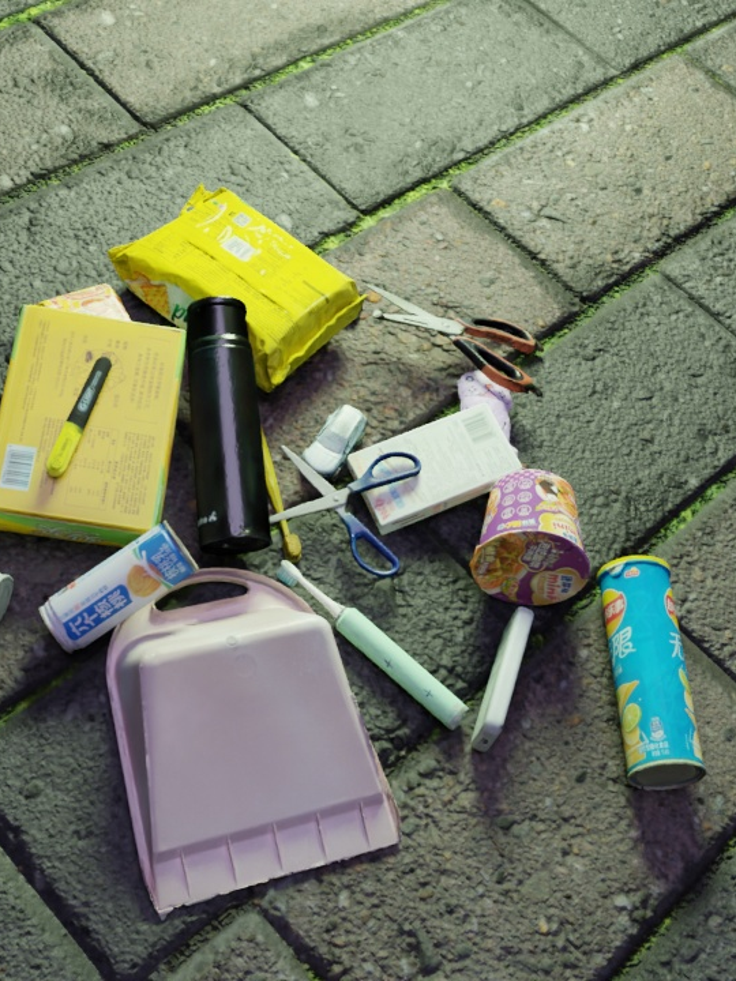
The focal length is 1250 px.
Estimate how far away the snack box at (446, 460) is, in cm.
125.3
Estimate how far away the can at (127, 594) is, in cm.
109.7
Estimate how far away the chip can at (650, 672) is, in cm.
116.9
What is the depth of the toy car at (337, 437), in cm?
126.8
